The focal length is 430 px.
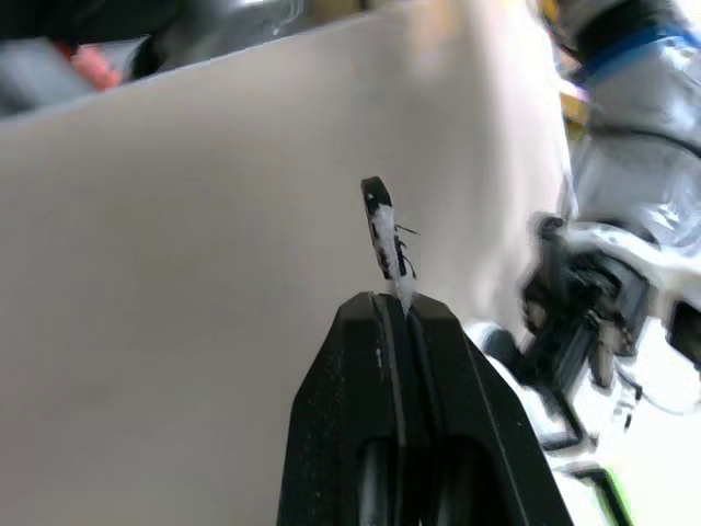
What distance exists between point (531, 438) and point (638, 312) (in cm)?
17.3

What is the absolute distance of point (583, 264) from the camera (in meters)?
0.207

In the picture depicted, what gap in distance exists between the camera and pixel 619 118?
0.241m

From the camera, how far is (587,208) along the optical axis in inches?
9.40

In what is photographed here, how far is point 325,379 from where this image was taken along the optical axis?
0.067 meters

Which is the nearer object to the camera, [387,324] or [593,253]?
[387,324]

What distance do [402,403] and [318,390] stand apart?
13 millimetres

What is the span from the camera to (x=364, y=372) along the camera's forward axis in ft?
0.215

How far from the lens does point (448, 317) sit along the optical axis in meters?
0.078

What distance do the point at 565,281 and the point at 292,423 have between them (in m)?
0.183

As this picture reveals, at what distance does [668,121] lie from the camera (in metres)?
0.227

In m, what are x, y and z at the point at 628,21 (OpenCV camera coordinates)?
(0.158, -0.138, 0.240)

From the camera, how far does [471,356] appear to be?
70 mm

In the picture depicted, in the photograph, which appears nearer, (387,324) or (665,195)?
(387,324)

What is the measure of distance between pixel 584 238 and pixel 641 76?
106 mm

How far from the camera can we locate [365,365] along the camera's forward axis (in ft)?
0.219

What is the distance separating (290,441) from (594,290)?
186 mm

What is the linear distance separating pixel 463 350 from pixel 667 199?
8.36 inches

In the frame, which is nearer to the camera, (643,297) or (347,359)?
(347,359)

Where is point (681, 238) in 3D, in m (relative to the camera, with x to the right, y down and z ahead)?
(0.162, -0.012, 0.206)

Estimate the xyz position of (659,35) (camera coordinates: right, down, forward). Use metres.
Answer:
(0.171, -0.126, 0.233)
